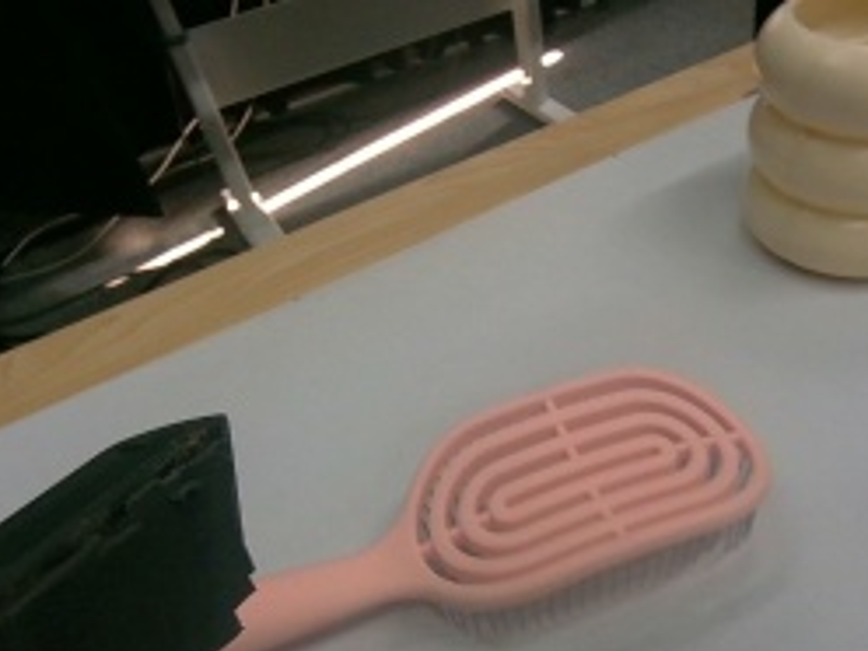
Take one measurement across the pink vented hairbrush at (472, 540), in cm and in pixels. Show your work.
Actual size ≈ 6.1 cm
Edge pixels: (437, 449), (507, 629)
Apparent size = √((507 − 437)² + (629 − 449)²) = 193 px
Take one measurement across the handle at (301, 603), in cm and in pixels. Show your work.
Actual size ≈ 2.0 cm
Edge pixels: (289, 572), (313, 634)
Apparent size = √((313 − 289)² + (634 − 572)²) = 66 px
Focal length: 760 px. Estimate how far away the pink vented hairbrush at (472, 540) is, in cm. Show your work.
Distance = focal length × actual size / apparent size = 760 × 6.1 / 193 = 24.0 cm
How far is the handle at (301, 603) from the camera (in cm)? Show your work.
Distance = focal length × actual size / apparent size = 760 × 2.0 / 66 = 23.0 cm
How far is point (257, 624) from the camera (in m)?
0.22
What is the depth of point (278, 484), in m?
0.29
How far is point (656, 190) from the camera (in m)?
0.40
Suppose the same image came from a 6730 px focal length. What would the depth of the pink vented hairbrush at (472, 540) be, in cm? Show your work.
Distance = focal length × actual size / apparent size = 6730 × 6.1 / 193 = 212.7 cm
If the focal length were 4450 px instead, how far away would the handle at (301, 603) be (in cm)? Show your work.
Distance = focal length × actual size / apparent size = 4450 × 2.0 / 66 = 134.8 cm
